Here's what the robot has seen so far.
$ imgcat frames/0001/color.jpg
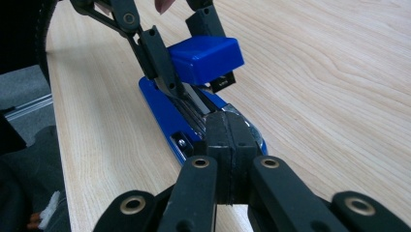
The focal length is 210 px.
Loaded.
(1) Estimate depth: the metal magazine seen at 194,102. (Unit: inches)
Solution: around 5.3 inches
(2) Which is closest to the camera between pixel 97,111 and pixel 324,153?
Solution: pixel 324,153
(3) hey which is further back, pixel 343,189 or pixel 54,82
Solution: pixel 54,82
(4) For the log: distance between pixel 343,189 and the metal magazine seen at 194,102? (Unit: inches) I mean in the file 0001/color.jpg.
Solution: around 4.2 inches
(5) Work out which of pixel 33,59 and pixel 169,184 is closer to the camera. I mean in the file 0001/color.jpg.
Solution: pixel 169,184
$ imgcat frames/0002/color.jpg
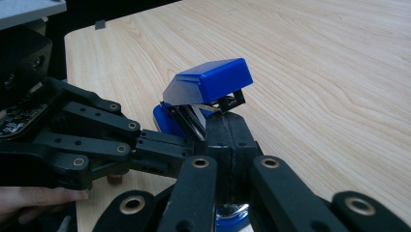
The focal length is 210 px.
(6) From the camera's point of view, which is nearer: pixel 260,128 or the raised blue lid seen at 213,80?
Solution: the raised blue lid seen at 213,80
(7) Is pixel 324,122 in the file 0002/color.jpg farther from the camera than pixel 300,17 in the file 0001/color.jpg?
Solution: no
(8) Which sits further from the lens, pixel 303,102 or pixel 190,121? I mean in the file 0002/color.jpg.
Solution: pixel 303,102
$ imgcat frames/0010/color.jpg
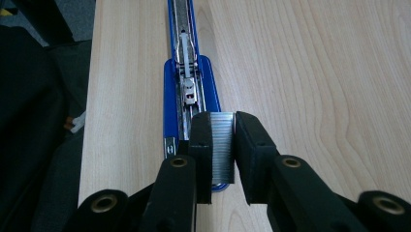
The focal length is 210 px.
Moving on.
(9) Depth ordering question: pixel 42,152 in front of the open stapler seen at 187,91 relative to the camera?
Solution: no
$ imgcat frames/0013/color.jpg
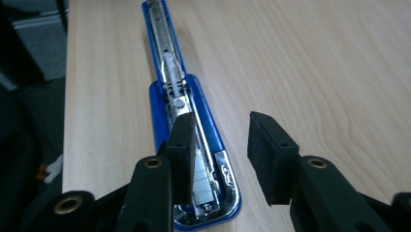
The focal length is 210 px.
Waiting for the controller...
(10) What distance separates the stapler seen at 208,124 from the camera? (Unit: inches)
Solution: around 7.0 inches
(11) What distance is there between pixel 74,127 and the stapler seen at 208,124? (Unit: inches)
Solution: around 4.8 inches
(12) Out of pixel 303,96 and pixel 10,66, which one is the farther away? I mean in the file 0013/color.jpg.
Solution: pixel 10,66
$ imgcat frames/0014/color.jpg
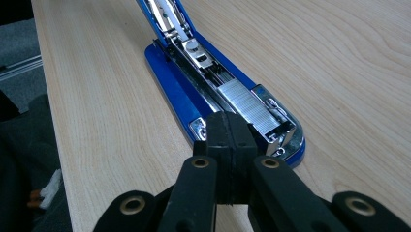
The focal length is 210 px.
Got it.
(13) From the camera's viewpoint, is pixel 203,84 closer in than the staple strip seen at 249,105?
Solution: no
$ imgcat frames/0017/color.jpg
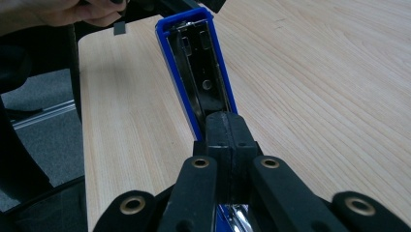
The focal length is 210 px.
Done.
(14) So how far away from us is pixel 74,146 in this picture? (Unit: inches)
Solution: around 39.7 inches
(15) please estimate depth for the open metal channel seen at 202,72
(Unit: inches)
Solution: around 3.8 inches
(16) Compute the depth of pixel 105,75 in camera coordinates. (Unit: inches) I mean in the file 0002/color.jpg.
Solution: around 11.3 inches
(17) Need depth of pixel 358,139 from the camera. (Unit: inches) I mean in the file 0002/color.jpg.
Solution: around 6.6 inches
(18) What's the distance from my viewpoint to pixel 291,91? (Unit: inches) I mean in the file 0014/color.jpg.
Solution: around 5.8 inches
